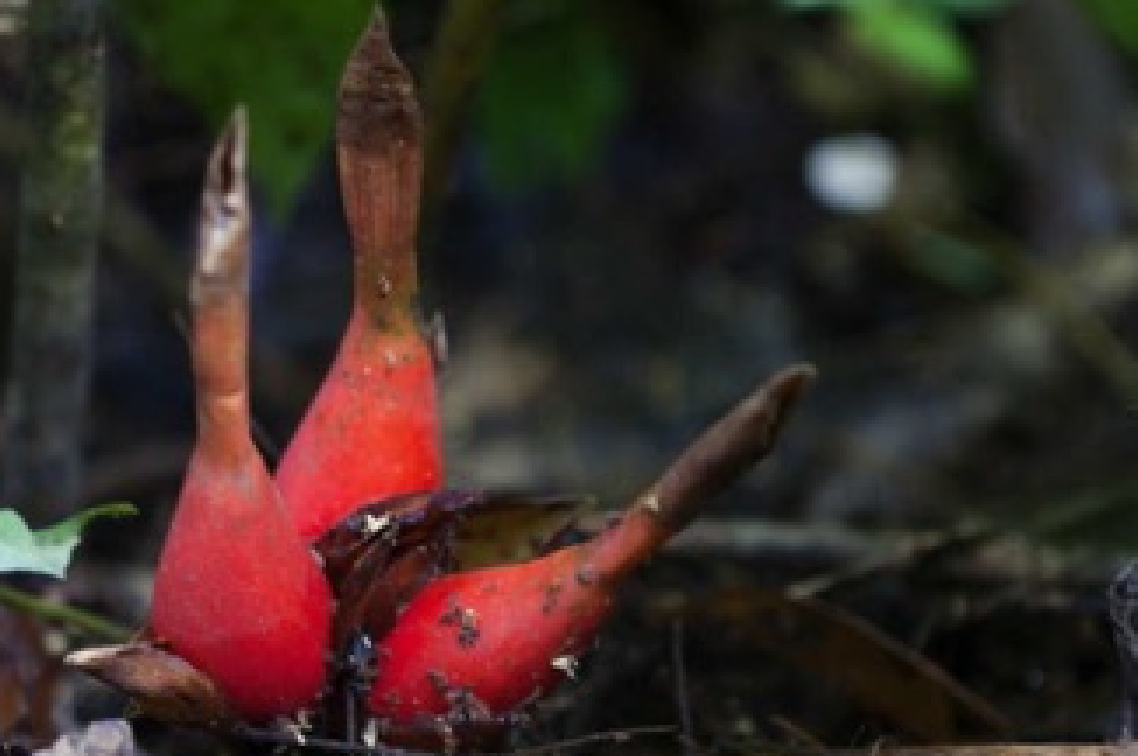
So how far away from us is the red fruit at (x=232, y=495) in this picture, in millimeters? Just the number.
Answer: 498
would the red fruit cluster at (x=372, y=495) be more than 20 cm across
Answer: No
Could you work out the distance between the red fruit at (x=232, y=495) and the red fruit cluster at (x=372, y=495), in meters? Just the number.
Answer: 0.030
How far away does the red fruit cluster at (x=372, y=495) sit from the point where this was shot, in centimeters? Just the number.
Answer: 52.1
